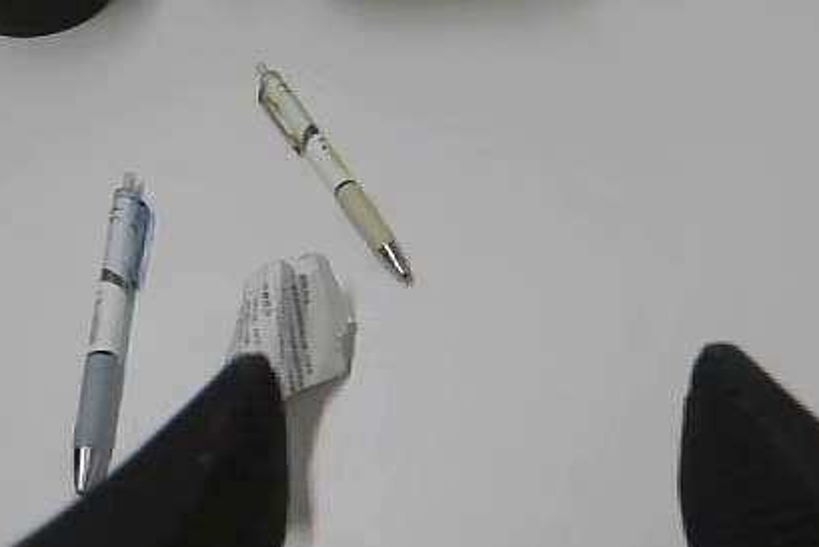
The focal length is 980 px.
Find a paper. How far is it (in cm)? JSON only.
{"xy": [295, 311], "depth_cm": 36.1}
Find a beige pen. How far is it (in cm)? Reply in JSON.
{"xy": [281, 105], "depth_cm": 45.8}
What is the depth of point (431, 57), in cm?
48.4
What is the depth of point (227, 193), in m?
0.43
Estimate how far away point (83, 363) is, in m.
0.38
